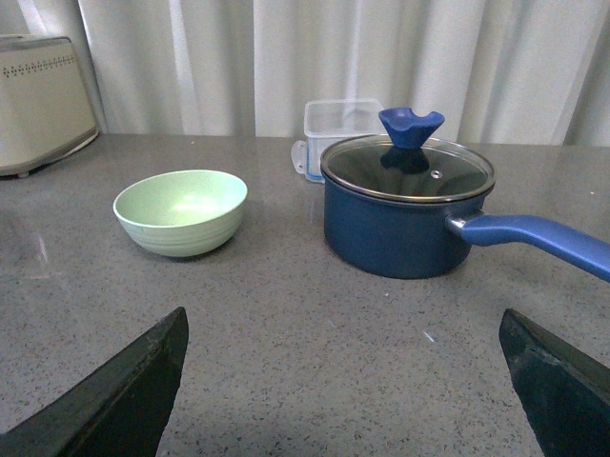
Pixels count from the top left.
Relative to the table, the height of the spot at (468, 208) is 0.08 m.
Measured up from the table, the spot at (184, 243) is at 0.03 m.
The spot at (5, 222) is 0.00 m above the table.
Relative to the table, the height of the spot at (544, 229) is 0.09 m.
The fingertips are 0.15 m off the table.
